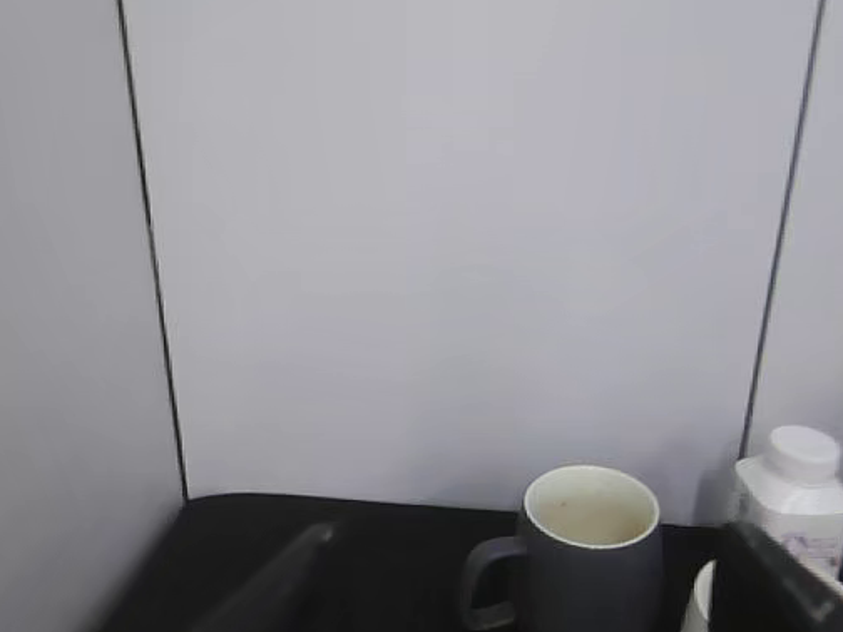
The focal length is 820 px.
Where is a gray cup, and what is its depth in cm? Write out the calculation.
Location: (586, 547)
Endpoints: (508, 537), (661, 591)
Size in pixels = √((661 − 508)² + (591 − 537)²) = 162 px
Actual size ≈ 8.9 cm
Depth = focal length × actual size / size in pixels = 820 × 8.9 / 162 = 45.0 cm
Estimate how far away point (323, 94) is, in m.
0.49
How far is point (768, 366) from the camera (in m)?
0.54
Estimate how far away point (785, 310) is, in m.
0.52
